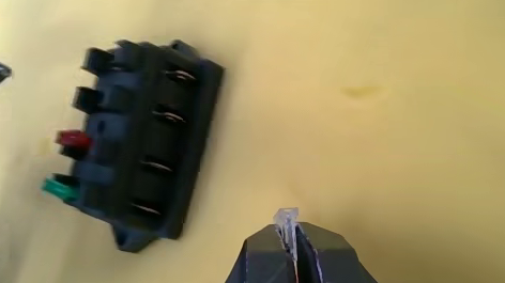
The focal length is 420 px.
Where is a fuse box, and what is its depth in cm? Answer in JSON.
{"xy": [144, 142], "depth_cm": 14.4}
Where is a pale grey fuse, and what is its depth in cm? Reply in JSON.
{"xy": [286, 220], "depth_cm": 10.6}
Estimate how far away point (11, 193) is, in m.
0.285
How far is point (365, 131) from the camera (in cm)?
10.7
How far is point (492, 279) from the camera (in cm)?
8.0
